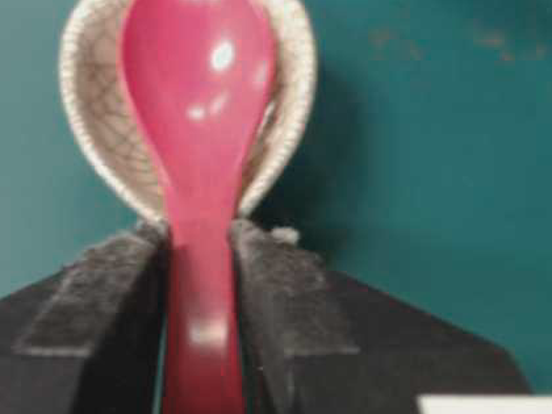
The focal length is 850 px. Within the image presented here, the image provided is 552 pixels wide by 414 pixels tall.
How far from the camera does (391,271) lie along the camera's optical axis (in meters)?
0.21

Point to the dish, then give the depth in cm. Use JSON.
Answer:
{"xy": [83, 90], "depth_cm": 20.7}

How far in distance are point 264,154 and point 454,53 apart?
8.2cm

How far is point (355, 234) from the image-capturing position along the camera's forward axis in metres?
0.21

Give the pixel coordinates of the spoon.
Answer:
(197, 63)

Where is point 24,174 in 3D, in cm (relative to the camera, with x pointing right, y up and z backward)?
(-6.7, 0.9, -22.3)

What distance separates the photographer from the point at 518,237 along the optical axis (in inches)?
8.38

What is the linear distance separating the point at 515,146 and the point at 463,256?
0.04 m

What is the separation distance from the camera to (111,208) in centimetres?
21.6

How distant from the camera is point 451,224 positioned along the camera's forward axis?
0.21m

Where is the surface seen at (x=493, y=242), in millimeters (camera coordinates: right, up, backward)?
(53, -9, -212)

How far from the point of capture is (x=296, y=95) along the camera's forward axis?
203 mm

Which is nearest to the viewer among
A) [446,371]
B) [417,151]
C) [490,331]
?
[446,371]

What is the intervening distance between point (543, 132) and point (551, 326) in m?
0.06

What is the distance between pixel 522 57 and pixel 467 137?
0.118 ft

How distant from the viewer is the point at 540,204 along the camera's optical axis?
21.9 cm

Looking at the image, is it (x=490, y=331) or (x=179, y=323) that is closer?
(x=179, y=323)

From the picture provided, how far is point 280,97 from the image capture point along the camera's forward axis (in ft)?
0.68

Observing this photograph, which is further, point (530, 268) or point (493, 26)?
point (493, 26)
